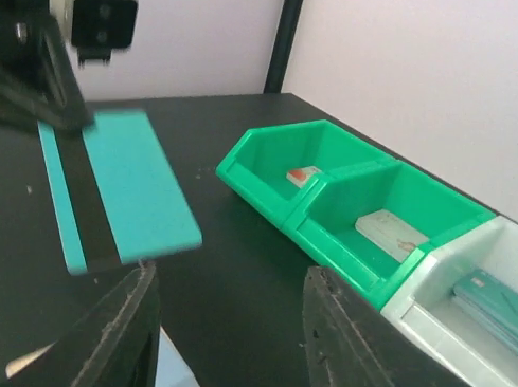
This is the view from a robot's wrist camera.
Which direction in the camera image, left or right, would you advise sending the gripper so it ends up nearer the teal credit card at (122, 208)?

left

To keep a napkin apart from the teal credit card at (122, 208), which side of the photo, left or right, should it be placed on?

right

Scanning the photo from its left edge to its right, does the centre come after or before the white bin at (501, 247)?

before

